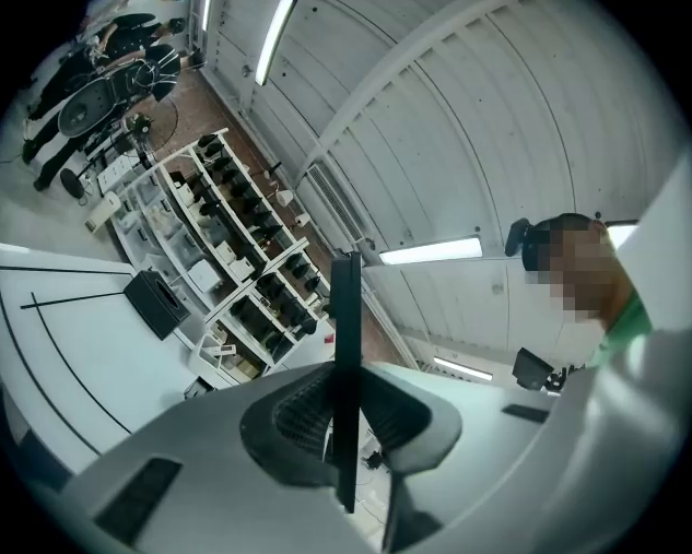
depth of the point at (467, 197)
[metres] 1.345
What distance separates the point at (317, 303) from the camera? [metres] 2.435
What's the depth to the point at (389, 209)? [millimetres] 2138
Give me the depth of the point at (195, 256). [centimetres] 163.8
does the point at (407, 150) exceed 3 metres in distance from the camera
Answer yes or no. No.
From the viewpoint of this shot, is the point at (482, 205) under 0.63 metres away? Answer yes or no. No.
